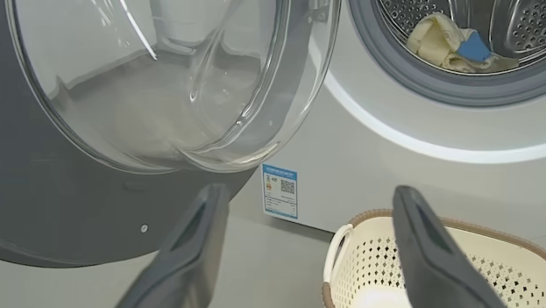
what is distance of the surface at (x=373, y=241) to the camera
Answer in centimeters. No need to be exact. roughly 63 cm
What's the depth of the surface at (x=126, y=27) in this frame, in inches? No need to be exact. roughly 11 in
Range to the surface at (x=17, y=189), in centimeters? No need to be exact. roughly 28 cm
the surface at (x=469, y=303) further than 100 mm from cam no
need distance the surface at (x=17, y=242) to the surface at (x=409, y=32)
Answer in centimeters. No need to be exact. roughly 55 cm
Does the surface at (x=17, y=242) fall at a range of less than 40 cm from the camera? yes
